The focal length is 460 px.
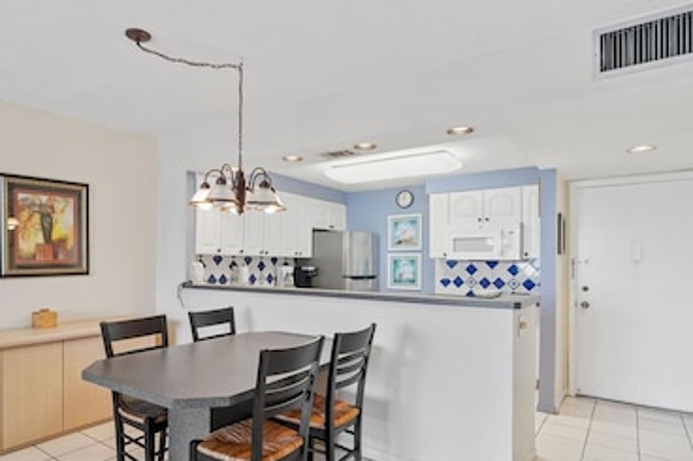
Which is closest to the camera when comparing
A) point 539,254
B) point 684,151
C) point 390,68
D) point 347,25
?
point 347,25

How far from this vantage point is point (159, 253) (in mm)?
4121

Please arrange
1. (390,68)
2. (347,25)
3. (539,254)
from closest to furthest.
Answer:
(347,25) < (390,68) < (539,254)

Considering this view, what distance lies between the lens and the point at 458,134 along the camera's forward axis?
301 cm

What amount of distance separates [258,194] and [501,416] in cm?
183

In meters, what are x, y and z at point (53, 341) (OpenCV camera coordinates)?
(-2.03, 0.77, 2.96)

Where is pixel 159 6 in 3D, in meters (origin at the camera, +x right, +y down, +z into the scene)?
(-0.85, -0.98, 2.11)

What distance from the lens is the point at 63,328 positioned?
10.4ft

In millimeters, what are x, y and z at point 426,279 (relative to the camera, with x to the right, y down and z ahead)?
(912, 617, 5535)

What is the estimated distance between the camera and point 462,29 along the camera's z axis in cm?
239

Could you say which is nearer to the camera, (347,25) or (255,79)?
(347,25)

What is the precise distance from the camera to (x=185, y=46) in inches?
97.0

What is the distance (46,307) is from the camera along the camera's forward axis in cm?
332

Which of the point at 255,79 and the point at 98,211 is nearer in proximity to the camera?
the point at 255,79

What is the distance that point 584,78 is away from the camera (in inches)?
98.1

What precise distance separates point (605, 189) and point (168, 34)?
3929mm

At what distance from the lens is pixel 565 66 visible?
8.23ft

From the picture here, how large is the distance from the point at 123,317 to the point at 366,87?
2.72m

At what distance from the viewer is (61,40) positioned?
238 centimetres

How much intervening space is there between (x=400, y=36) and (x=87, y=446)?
3180 millimetres

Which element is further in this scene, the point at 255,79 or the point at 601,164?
the point at 601,164

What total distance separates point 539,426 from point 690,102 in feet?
7.98

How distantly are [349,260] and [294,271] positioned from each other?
2.22 ft
